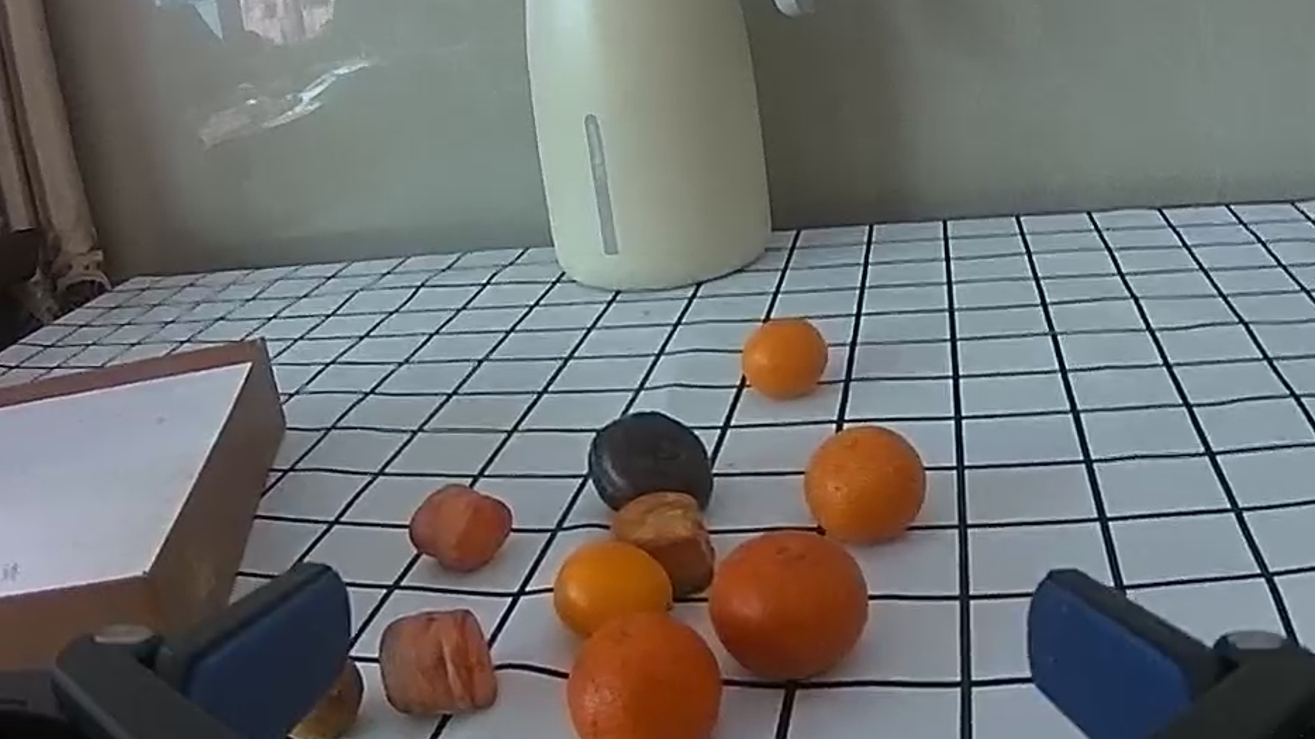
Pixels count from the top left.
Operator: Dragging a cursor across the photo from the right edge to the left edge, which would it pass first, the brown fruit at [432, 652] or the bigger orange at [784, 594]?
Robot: the bigger orange
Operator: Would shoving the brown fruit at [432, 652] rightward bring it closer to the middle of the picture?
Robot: yes
